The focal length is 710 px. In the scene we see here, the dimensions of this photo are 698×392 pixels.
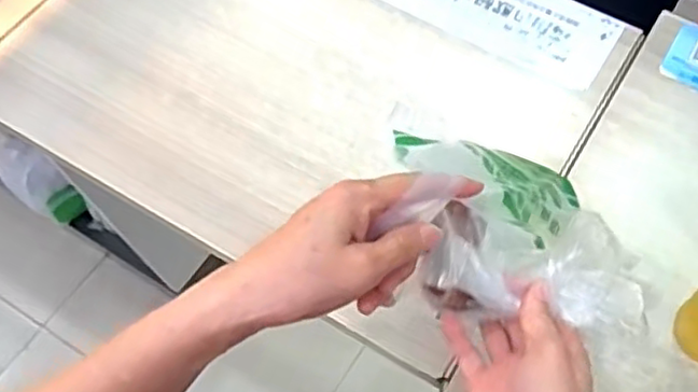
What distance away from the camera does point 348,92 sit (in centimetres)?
75.3

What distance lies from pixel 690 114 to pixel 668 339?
24.9cm

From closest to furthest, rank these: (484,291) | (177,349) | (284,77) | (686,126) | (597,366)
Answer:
(177,349) → (484,291) → (597,366) → (686,126) → (284,77)

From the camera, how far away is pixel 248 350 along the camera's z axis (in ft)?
4.682

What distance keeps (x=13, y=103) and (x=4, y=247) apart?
4.089ft

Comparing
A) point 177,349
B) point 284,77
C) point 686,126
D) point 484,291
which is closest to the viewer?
point 177,349

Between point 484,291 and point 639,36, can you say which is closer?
point 484,291

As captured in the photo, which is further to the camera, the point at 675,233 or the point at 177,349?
the point at 675,233

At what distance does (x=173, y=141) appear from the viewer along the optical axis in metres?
0.752

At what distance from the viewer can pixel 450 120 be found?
73.1 cm

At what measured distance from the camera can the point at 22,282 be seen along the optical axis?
1.913 metres

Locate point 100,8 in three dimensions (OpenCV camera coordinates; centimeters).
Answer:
(-27.8, -21.5, 84.8)

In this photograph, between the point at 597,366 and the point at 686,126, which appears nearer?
the point at 597,366

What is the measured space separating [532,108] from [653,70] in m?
0.142

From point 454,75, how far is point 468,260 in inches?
13.78

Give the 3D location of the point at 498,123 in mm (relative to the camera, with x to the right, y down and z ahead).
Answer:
(157, -76, 720)

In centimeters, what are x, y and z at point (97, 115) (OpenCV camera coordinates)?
(-25.3, -8.2, 76.1)

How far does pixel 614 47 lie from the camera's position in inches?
29.30

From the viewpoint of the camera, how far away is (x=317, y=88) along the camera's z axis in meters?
0.761

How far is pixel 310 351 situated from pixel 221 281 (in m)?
1.101

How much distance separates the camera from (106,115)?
0.761 meters

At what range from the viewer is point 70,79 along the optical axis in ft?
2.603

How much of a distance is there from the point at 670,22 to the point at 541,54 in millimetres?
154
